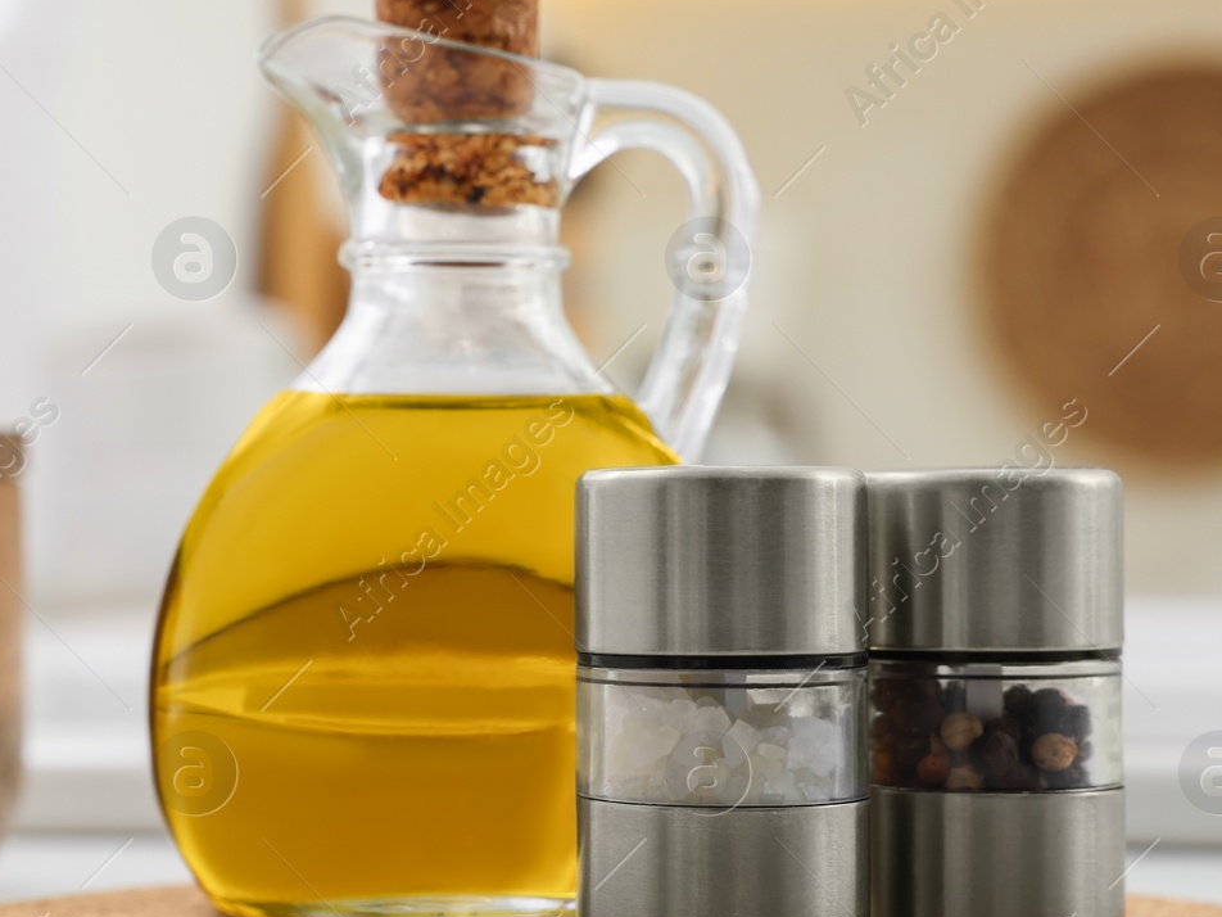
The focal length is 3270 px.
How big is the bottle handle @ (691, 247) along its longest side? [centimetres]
7
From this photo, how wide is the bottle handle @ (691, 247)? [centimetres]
3
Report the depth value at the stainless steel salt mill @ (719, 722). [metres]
0.51
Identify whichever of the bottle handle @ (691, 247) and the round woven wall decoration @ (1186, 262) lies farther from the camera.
round woven wall decoration
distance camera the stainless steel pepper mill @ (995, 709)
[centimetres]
53
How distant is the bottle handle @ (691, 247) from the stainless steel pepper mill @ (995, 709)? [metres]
0.11
